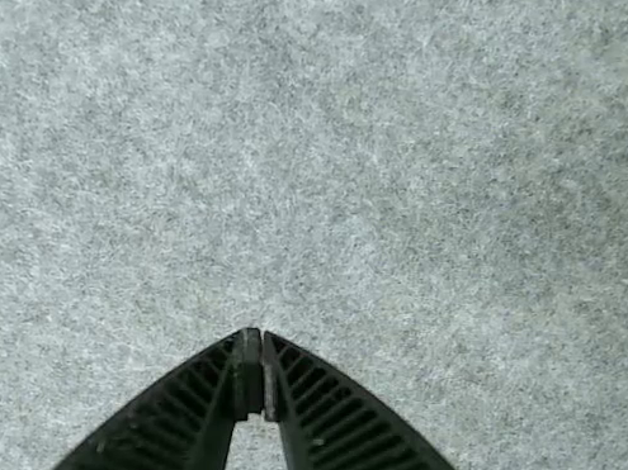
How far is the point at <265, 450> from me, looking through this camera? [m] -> 0.257 metres
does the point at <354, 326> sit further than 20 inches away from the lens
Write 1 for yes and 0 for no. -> 0
